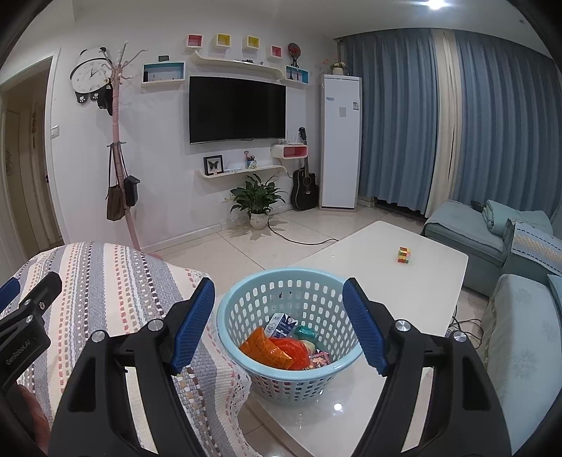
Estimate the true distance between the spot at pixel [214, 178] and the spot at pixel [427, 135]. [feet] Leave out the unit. 7.8
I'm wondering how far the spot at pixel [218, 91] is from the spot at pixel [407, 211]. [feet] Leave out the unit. 8.7
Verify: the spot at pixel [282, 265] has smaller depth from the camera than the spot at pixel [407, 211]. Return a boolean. true
